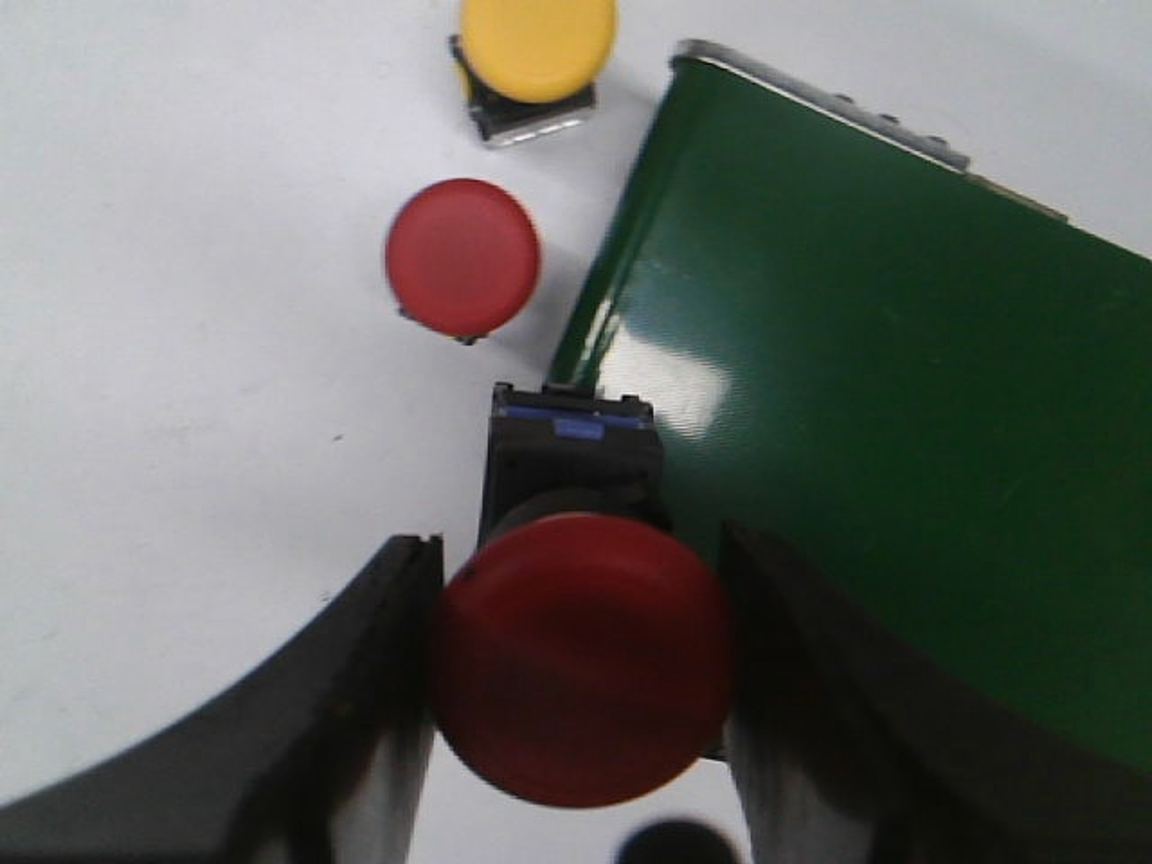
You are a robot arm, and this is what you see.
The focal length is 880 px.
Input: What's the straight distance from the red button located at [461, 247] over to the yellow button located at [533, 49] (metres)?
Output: roughly 0.050 metres
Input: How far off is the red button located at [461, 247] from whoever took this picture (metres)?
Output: roughly 0.214 metres
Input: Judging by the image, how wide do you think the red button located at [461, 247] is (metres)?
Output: roughly 0.037 metres
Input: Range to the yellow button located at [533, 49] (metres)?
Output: roughly 0.213 metres
